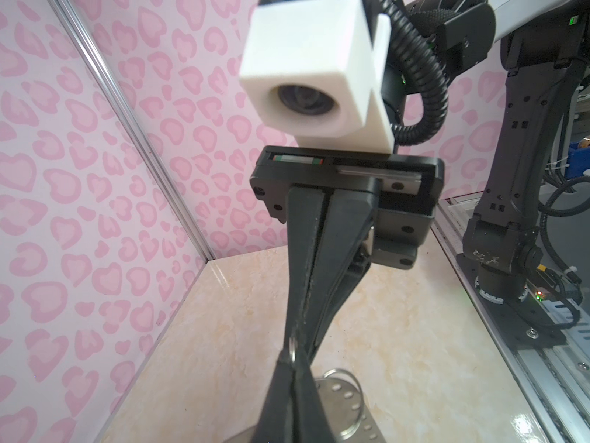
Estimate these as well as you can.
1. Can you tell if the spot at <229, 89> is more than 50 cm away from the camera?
Yes.
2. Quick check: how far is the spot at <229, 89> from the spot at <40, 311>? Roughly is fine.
They're about 60 cm apart.
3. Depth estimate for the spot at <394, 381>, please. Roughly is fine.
The camera is 39 cm from the spot at <394, 381>.
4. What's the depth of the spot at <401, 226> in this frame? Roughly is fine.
14 cm or so.
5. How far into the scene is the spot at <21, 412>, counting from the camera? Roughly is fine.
The camera is 40 cm from the spot at <21, 412>.
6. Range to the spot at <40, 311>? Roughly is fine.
45 cm from the camera.
